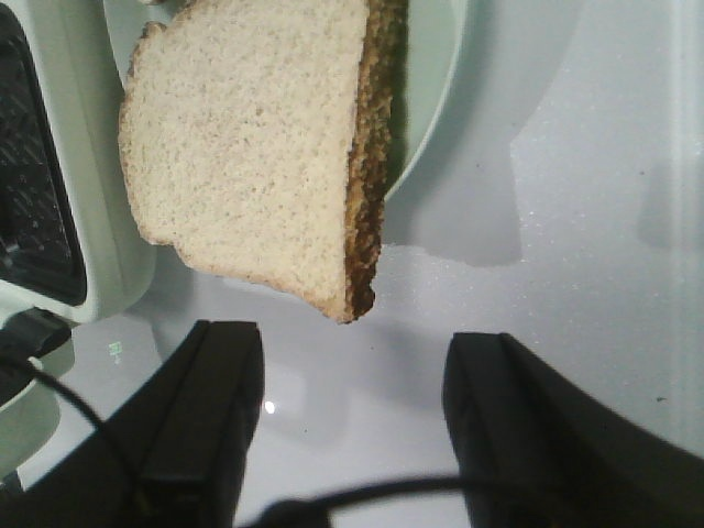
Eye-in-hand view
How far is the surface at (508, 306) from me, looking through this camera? 171 mm.
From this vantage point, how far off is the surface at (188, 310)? 303 mm.
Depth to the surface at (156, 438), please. 78 mm.
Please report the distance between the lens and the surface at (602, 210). 146 mm.
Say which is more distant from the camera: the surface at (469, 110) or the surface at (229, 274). The surface at (229, 274).
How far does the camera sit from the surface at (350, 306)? 159 mm.
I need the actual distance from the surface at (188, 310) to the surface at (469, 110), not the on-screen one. 205 mm.
